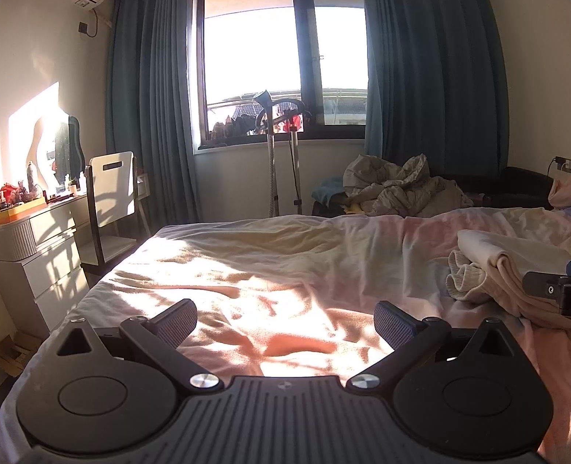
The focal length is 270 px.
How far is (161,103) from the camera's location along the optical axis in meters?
1.606

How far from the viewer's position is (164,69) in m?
1.522

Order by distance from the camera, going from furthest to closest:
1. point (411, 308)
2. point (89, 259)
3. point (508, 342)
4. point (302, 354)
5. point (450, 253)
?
point (89, 259), point (450, 253), point (411, 308), point (302, 354), point (508, 342)

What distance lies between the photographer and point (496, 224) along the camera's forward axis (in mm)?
654

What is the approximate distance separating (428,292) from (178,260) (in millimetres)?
480

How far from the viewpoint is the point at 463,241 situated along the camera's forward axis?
18.00 inches

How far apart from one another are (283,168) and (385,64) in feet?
3.268

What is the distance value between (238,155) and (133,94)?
954 mm

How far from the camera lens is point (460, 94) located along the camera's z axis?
1486mm

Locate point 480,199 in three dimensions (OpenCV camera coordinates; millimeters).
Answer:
(1205, -203, 1380)

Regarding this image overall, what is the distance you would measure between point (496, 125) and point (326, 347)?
7.277 ft

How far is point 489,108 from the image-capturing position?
4.885ft

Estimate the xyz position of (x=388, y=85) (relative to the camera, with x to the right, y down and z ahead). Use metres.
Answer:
(0.663, -0.949, 1.496)

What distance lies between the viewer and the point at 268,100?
134.7 cm

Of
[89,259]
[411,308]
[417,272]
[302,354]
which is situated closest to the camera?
[302,354]

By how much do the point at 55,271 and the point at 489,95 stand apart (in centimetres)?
286.8

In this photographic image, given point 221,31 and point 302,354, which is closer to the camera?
point 302,354

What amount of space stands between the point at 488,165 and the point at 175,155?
7.624ft

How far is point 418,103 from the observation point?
152.6 centimetres

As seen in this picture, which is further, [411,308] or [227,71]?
[227,71]

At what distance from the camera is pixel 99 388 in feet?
0.155

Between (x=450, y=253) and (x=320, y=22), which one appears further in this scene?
(x=320, y=22)

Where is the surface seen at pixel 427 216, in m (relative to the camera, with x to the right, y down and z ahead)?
(0.708, -0.078, 1.240)
